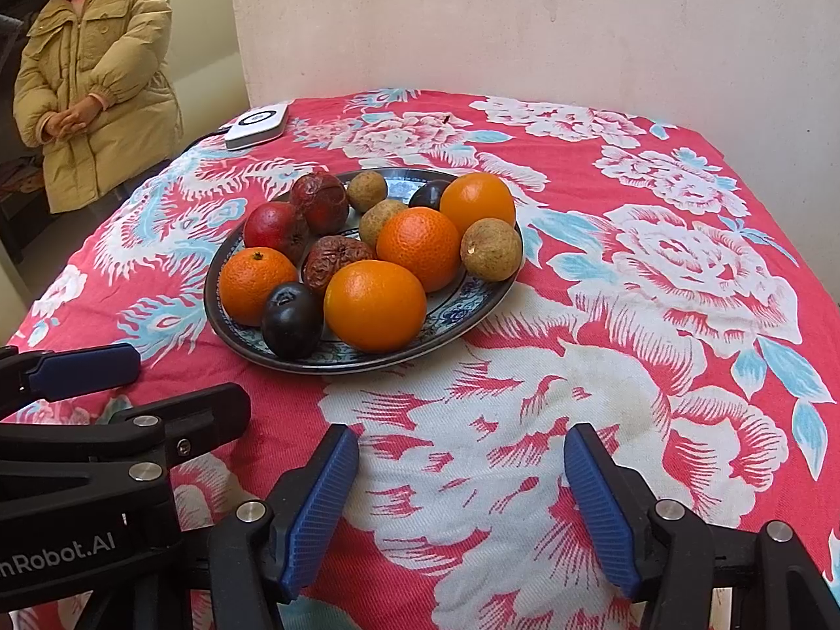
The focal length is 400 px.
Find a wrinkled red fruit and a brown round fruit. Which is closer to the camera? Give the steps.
Wrinkled red fruit: at (318, 194), depth: about 17.9 cm
Brown round fruit: at (493, 247), depth: about 14.1 cm
Compare the depths: 14.1 < 17.9
Closer to the camera: brown round fruit
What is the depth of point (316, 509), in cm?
8.0
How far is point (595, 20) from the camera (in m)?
0.306
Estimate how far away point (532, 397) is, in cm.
13.6
